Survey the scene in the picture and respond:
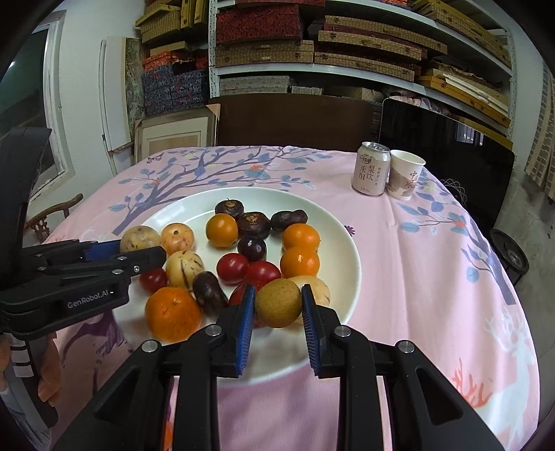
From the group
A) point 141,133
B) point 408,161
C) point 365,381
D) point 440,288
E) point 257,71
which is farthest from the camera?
point 141,133

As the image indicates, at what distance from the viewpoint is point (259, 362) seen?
0.141 meters

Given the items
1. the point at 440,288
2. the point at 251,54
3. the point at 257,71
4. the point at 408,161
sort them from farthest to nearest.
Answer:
the point at 257,71 → the point at 251,54 → the point at 408,161 → the point at 440,288

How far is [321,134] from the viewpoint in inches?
39.40

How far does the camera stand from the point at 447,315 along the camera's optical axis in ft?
0.520

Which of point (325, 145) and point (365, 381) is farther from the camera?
point (325, 145)

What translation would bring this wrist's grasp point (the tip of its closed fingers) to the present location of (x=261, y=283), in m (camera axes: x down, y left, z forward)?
(0.001, 0.016, 0.043)

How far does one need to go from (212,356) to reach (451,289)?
253mm

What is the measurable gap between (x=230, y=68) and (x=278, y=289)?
1248mm

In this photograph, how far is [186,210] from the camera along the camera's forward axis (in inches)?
10.77

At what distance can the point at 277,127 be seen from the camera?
1.019 meters

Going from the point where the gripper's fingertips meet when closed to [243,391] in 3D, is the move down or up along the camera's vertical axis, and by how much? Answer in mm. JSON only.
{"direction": "down", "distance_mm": 83}

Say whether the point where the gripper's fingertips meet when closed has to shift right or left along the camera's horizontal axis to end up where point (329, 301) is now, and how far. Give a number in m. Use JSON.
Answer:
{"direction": "right", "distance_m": 0.039}

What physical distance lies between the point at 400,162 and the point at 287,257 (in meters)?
0.288

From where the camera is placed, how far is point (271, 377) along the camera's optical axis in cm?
11.3

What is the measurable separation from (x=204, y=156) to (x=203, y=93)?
35.10 inches

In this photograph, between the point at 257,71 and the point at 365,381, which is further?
the point at 257,71

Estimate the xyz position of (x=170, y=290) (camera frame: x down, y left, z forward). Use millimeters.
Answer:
(42, 85, 148)

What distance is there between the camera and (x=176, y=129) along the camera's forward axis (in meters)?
1.058

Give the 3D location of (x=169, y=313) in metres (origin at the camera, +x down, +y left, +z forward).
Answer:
(0.056, 0.079, 0.134)

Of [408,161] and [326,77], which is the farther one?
[326,77]

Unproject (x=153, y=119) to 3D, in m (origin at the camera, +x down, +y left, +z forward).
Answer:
(-0.770, 0.823, 1.067)

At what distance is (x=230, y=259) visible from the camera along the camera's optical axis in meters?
0.195

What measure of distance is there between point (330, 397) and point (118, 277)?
16.6 cm

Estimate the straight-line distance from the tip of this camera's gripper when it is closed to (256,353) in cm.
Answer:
6.2

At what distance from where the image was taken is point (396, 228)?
0.945ft

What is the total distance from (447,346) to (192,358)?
0.694ft
